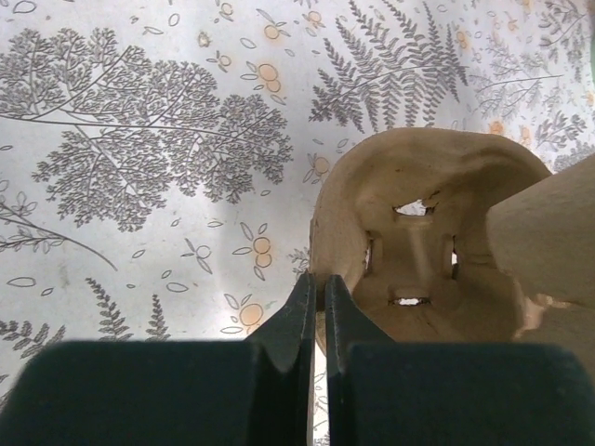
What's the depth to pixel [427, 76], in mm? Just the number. 288
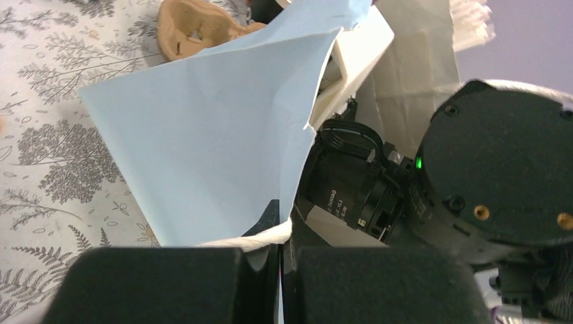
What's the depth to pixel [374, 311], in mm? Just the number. 30
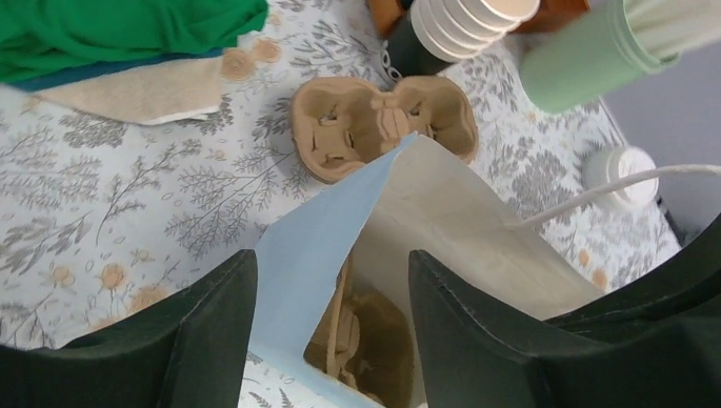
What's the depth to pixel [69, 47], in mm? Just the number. 329
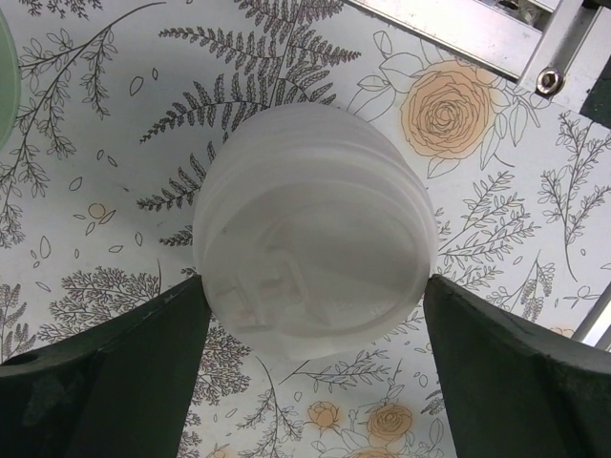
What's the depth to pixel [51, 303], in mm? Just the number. 204
